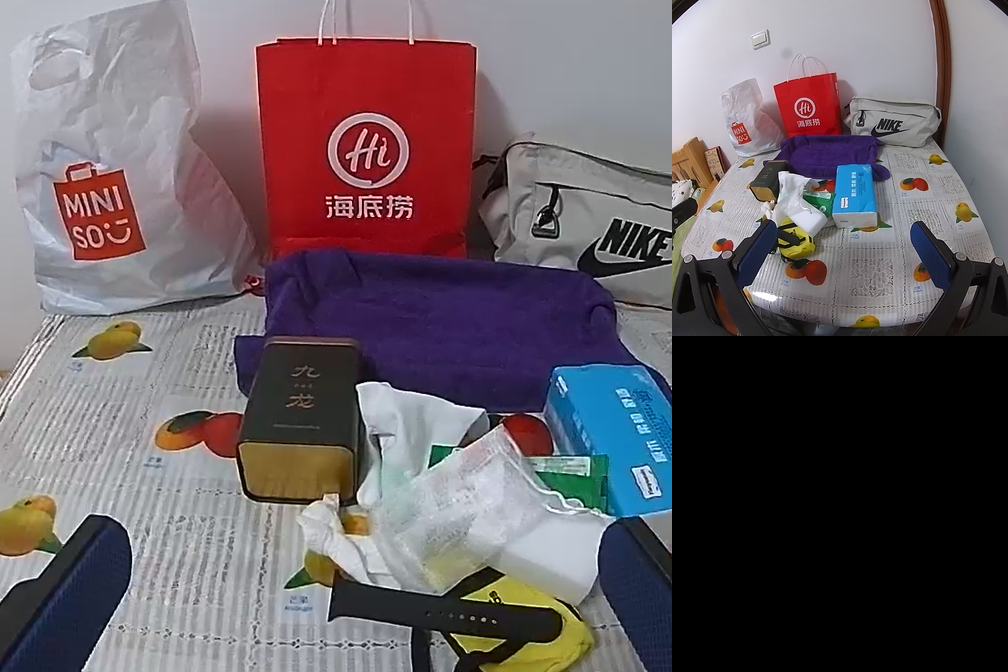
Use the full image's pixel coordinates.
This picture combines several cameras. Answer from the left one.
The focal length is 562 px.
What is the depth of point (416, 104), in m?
0.532
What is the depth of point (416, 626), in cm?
29.1
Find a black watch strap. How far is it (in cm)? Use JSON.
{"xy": [429, 609], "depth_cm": 29.2}
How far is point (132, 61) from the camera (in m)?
0.417
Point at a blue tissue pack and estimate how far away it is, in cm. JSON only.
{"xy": [637, 438], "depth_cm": 36.0}
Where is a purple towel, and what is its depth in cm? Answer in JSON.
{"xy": [429, 326], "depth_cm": 56.7}
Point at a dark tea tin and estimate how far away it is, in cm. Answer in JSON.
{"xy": [299, 419], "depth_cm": 37.0}
